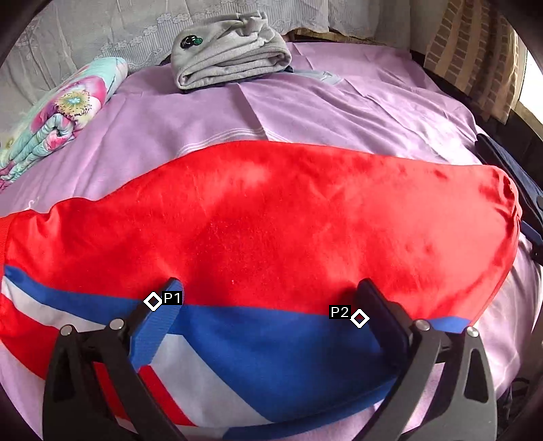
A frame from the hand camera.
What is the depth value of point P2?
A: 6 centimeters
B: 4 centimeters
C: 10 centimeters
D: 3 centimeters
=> C
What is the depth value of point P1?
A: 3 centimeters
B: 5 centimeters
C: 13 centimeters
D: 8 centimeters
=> D
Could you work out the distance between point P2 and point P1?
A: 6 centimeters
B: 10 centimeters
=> B
